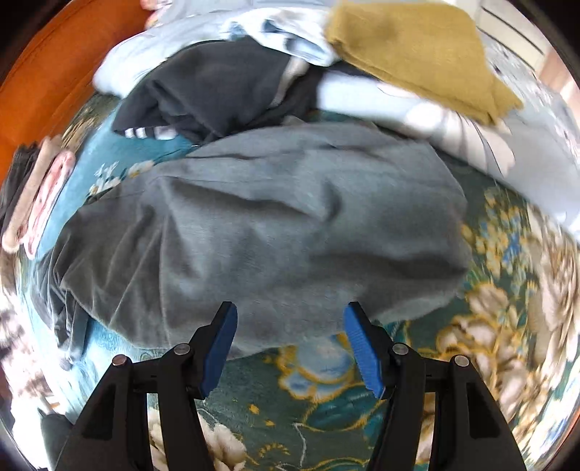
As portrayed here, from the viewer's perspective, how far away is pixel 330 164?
17.1 centimetres

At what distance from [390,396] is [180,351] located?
7.7 cm

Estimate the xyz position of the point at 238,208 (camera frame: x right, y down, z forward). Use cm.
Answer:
(-4.1, -3.2, 17.4)

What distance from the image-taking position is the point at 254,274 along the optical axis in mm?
165

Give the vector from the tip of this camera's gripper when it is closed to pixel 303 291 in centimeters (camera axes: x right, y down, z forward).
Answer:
(0.8, -0.7, 2.5)

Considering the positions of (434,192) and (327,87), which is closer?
(434,192)

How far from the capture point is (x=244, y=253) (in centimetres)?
16.7

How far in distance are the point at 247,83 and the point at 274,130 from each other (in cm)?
6.2

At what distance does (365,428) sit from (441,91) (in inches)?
13.76

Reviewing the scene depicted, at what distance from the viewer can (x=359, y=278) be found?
0.486ft

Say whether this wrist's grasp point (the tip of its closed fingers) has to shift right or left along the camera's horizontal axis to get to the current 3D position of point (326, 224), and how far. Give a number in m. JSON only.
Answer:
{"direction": "right", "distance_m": 0.027}

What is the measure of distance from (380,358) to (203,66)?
257 millimetres

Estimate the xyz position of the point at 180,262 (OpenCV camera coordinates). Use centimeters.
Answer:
(-9.2, 1.1, 17.3)

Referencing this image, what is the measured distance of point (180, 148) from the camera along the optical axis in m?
0.237

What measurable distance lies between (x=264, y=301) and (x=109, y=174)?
1.148ft

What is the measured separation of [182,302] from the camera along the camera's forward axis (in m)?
0.163

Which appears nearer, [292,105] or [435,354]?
[435,354]

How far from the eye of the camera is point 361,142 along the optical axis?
175 mm

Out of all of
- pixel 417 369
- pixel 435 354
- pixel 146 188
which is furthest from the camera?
pixel 146 188

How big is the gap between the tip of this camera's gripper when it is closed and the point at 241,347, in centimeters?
5.9

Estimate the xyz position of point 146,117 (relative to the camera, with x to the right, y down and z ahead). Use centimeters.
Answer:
(-16.7, -15.4, 18.7)

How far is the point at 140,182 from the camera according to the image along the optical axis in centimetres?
21.7

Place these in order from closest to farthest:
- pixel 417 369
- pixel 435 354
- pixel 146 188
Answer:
pixel 417 369 → pixel 435 354 → pixel 146 188

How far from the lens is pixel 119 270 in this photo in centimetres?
18.5

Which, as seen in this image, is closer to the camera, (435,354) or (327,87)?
(435,354)

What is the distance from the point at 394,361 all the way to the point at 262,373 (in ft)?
0.435

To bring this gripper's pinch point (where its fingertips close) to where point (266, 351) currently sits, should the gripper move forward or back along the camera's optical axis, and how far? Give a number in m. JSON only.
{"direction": "forward", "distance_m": 0.042}
